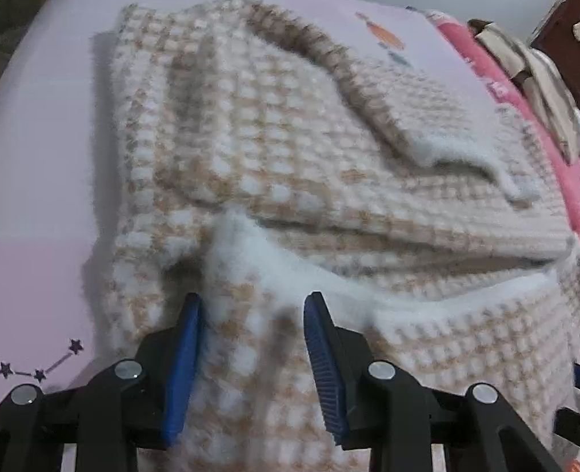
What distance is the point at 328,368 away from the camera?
0.084 meters

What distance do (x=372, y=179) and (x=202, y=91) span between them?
0.301ft

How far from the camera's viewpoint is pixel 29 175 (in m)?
0.119

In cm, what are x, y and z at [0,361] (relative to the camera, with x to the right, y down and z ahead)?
(-9.6, 4.5, 8.4)

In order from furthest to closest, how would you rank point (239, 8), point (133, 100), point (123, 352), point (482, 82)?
point (482, 82)
point (239, 8)
point (133, 100)
point (123, 352)

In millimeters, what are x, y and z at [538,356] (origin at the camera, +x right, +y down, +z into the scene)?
(140, 67, 152)

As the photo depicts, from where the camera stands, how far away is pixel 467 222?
0.176 meters

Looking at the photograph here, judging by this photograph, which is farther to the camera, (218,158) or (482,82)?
(482,82)

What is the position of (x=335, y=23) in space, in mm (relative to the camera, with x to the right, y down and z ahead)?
(59, -246, 357)

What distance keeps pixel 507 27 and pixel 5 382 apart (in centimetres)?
286.4

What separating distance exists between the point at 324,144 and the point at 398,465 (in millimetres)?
145

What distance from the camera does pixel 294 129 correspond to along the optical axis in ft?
0.520

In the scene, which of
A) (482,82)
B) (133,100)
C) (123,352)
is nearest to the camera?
(123,352)

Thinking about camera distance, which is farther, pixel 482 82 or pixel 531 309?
pixel 482 82

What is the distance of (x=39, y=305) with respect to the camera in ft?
0.328

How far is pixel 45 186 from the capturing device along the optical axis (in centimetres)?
12.1

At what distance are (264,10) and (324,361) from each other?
8.89 inches

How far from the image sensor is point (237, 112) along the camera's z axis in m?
0.148

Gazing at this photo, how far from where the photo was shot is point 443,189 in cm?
19.8

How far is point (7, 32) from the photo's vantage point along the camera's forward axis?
0.687 meters

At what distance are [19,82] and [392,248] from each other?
0.219 m

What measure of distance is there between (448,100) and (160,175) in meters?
0.220

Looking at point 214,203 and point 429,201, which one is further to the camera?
point 429,201
